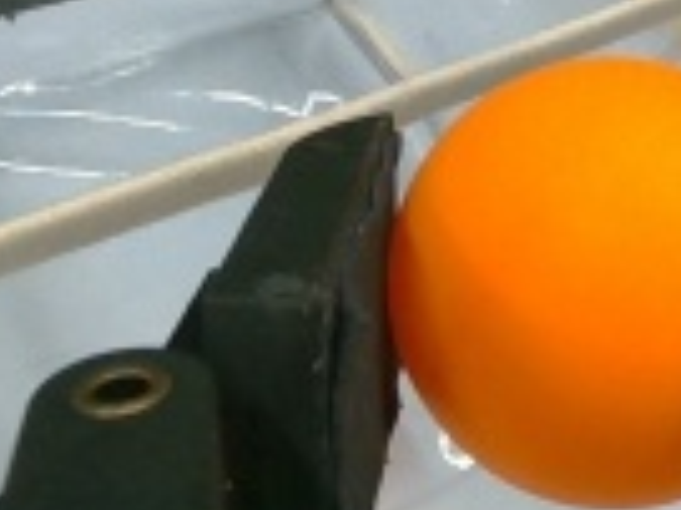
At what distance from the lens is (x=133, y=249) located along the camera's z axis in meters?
0.39

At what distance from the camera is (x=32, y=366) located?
37.1 centimetres

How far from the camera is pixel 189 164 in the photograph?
0.16m

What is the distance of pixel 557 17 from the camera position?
460 mm

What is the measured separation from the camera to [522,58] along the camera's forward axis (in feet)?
0.57

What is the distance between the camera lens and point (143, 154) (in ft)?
1.35

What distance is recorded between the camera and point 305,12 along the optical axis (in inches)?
17.65
